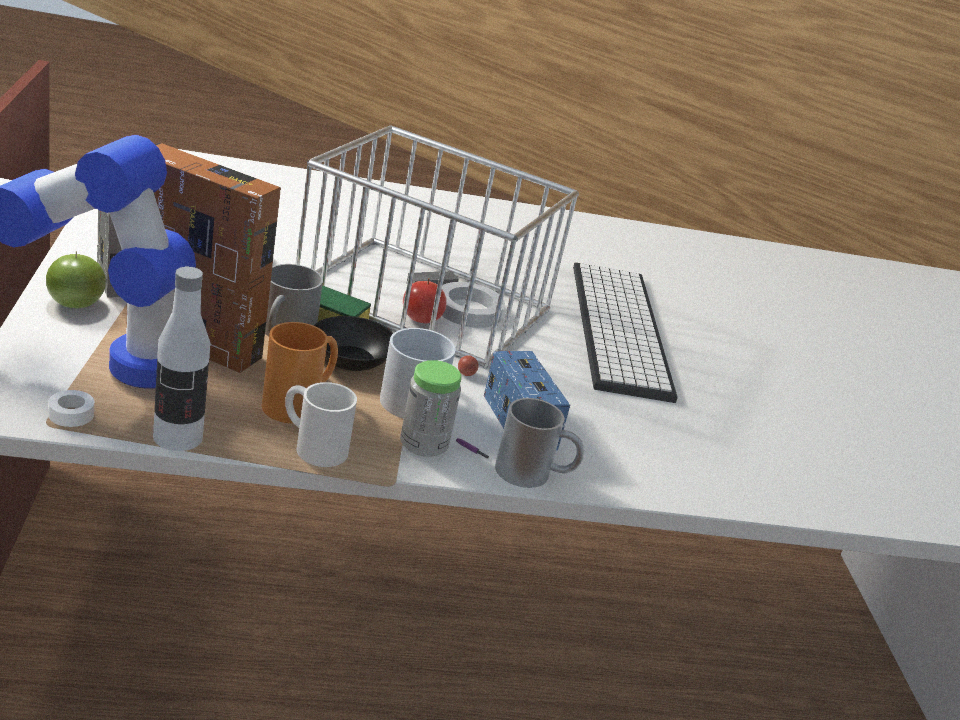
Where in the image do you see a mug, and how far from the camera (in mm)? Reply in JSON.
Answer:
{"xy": [533, 444], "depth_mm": 1403}

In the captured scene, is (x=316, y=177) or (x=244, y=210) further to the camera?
(x=316, y=177)

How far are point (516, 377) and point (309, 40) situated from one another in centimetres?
383.2

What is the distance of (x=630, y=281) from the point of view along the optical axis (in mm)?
2022

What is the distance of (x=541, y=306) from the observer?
6.179 feet

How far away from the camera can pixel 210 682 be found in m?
2.118

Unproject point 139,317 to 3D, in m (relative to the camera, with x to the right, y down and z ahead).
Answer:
(-0.440, -0.055, 1.431)

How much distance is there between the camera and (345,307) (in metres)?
1.689

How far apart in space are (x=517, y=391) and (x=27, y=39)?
14.843 ft

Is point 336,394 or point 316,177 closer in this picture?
point 336,394

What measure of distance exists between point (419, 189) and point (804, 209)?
2.133 metres

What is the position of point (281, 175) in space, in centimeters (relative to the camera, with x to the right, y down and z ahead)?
(-39.1, -36.3, 218.1)

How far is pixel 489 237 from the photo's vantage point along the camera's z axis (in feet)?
6.937

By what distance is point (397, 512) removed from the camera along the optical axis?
267.2 centimetres

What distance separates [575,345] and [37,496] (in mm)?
1367

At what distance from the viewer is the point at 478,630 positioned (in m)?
2.378

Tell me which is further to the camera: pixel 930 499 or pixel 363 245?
pixel 363 245

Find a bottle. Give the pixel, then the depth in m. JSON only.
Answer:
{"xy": [182, 368], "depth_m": 1.303}

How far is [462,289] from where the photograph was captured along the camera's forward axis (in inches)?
73.07
